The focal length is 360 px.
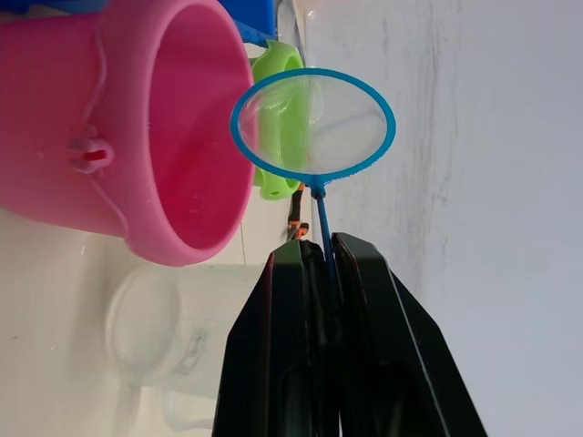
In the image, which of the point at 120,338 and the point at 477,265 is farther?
the point at 477,265

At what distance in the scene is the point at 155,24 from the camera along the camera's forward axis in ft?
0.359

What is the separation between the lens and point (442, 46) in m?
0.600

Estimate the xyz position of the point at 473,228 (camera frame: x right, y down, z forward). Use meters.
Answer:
(0.332, 0.022, 0.646)

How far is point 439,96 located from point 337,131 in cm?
53.4

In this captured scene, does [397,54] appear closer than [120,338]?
No

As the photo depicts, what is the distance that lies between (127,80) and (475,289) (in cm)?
71.0

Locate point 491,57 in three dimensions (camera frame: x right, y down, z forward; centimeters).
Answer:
(32.8, -26.0, 57.6)

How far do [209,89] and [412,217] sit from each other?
0.579 m

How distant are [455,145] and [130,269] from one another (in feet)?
1.903

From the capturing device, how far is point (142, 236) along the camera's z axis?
0.417 feet

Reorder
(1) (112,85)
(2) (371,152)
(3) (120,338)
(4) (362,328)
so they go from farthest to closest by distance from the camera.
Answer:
(3) (120,338), (2) (371,152), (1) (112,85), (4) (362,328)

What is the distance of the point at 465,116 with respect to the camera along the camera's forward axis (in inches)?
24.00

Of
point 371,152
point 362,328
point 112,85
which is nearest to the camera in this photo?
point 362,328

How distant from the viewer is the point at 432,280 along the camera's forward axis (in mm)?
700

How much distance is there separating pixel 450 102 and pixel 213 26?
56.4 centimetres

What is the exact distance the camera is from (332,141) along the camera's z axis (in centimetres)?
16.9

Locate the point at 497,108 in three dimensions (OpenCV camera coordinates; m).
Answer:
(0.345, -0.180, 0.588)

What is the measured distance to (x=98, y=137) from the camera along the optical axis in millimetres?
109

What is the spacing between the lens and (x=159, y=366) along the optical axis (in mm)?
218

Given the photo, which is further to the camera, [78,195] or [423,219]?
[423,219]

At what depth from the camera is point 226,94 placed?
183 mm

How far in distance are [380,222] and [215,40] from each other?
0.594 meters
